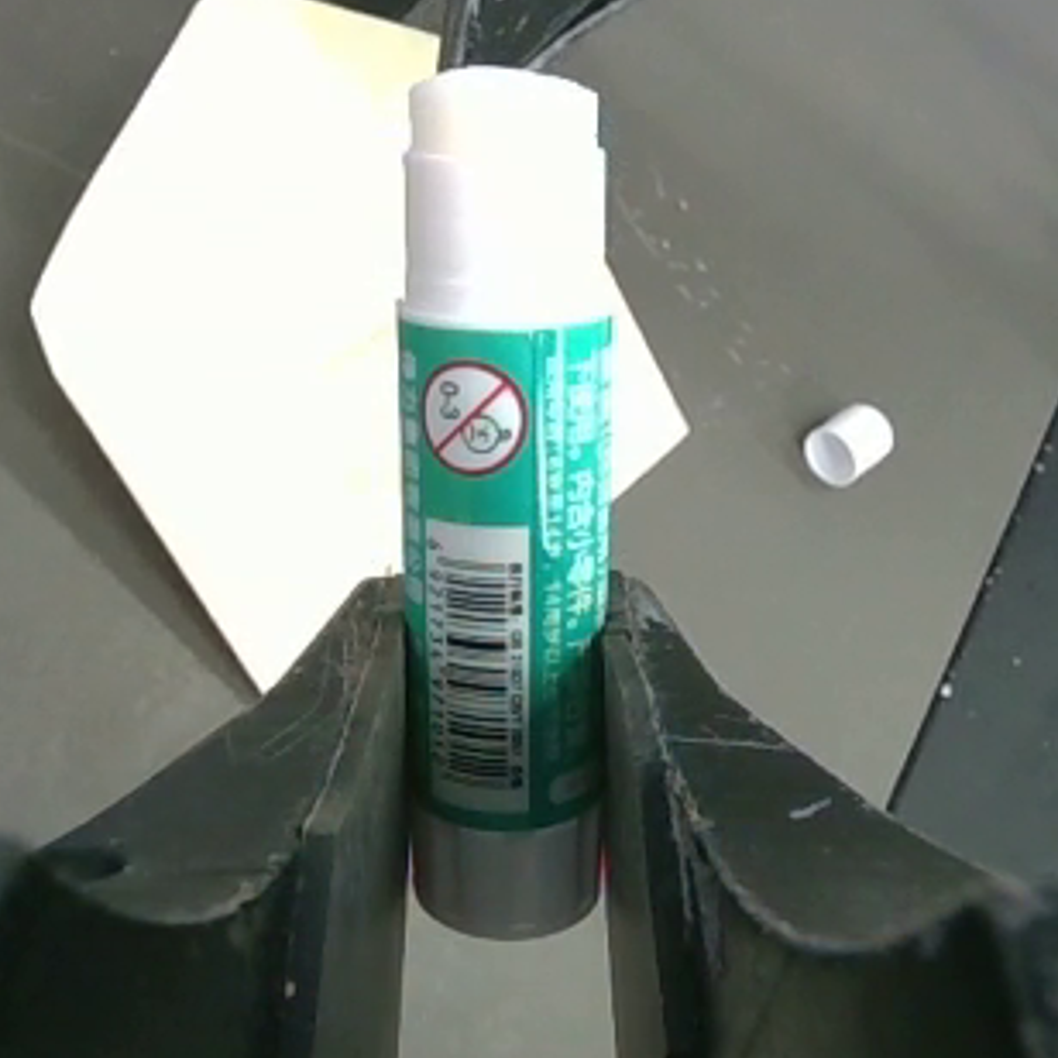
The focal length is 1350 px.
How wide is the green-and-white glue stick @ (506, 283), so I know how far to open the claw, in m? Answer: 0.019 metres
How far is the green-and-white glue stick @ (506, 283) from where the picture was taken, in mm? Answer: 114 millimetres
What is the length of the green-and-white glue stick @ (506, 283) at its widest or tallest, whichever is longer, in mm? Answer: 79 millimetres
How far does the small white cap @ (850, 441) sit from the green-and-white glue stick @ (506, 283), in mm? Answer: 329 millimetres
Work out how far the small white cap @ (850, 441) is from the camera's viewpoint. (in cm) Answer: 42.3 centimetres
